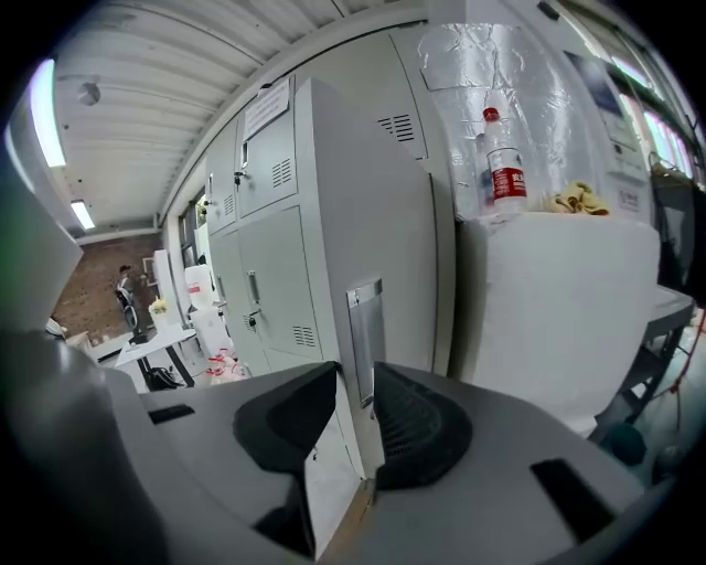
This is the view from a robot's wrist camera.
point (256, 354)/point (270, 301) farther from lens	point (256, 354)
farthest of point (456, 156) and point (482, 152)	point (456, 156)
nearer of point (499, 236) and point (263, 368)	point (499, 236)
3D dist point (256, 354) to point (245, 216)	0.55 m
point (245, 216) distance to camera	0.46 m
